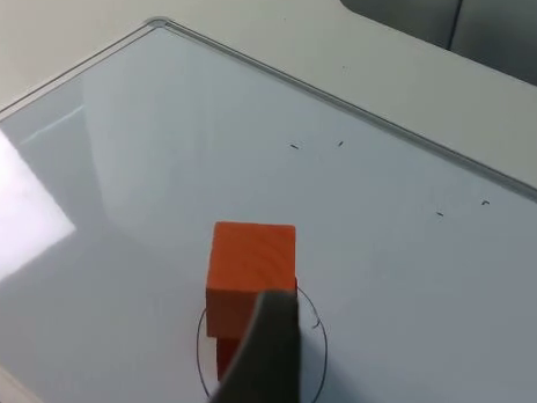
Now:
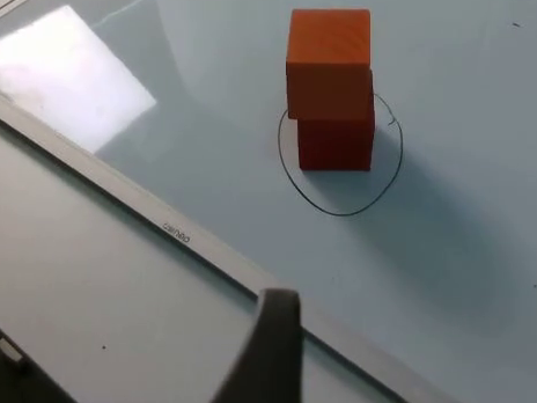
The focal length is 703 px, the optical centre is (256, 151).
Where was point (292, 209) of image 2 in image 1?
out of view
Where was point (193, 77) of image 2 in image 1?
[110, 260]
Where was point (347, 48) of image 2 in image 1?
[271, 272]
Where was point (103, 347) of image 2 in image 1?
out of view
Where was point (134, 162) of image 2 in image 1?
[36, 367]
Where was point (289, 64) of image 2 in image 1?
[209, 288]
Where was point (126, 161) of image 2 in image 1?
[27, 365]
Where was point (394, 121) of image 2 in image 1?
[318, 323]
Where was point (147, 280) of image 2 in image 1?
out of view
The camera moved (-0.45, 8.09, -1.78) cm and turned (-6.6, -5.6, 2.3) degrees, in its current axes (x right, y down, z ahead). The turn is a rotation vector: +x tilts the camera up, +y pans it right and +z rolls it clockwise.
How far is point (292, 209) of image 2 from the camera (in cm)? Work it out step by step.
In image 1: out of view, so can't triangulate
Depth: about 46.2 cm
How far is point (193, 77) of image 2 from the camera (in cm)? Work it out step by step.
In image 1: (110, 260)
Lens distortion: small
Without the rotation = (110, 260) rotated by (6.6, 5.6, -2.3) degrees = (185, 181)
Parallax in y = 181 - 77 = 104 px
Pixels from centre = 181 - 151 = 30 px
Depth = (focal length * move down - pixels from centre * move ahead) / parallax = (703 * 8.09 - 30 * (-1.78)) / 104 = (5687.27 - (-53.4)) / 104 = 5740.67 / 104 = 55.2 cm
